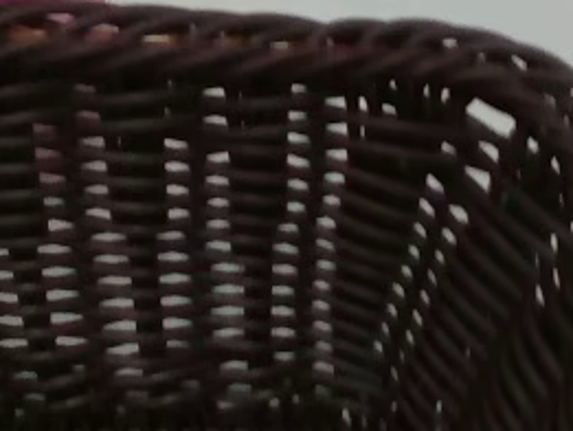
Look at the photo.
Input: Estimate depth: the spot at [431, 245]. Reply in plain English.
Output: 30.4 centimeters or so.
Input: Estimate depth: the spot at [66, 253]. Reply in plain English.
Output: 30.9 centimeters or so.
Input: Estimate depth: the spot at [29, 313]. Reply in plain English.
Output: 32.3 centimeters or so.
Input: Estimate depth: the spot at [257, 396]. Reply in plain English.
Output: 35.2 centimeters or so.
